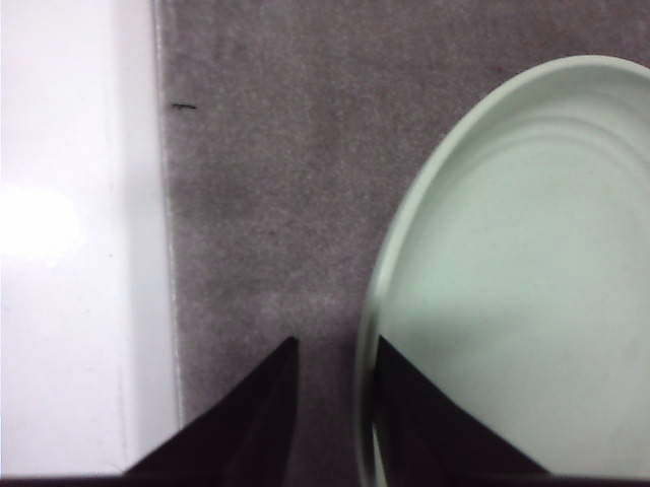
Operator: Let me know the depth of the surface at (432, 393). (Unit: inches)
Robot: Looks like 3.5 in.
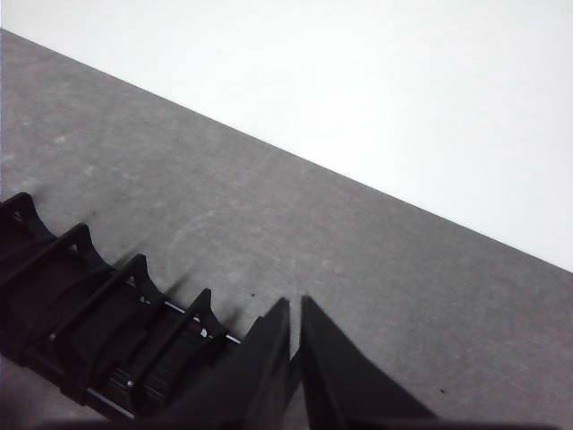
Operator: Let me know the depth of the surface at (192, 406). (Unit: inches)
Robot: Looks like 2.8 in.
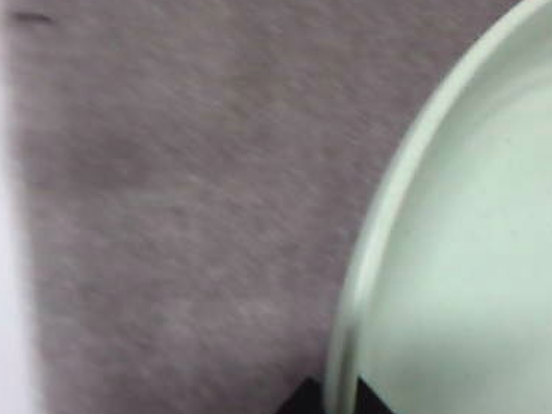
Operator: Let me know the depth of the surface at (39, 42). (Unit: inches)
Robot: Looks like 6.8 in.
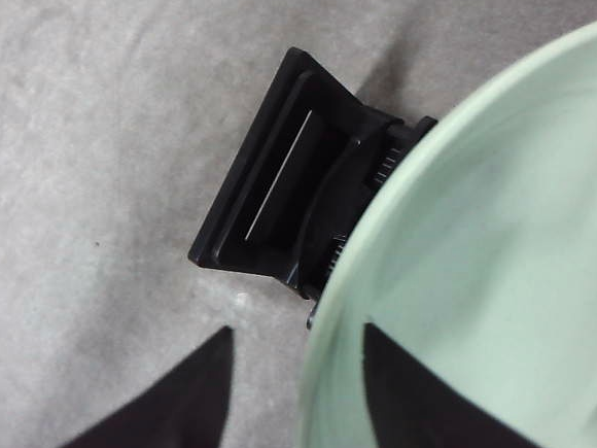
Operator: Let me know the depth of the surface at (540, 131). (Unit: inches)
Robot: Looks like 4.8 in.
